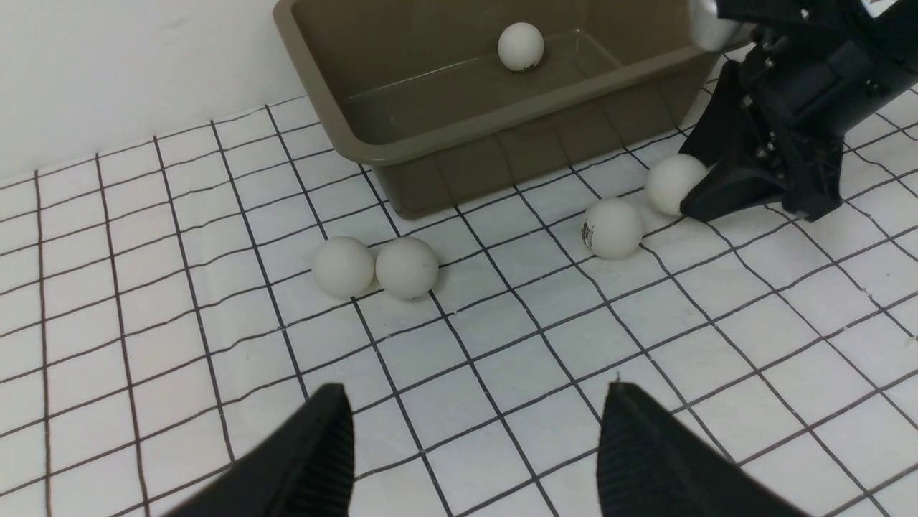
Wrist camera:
Q1. is the gripped ball thinner than 60 millimetres across
Yes or no?
A1. yes

Q2. What's the range from the camera to the gripped ball?
A2. 426 millimetres

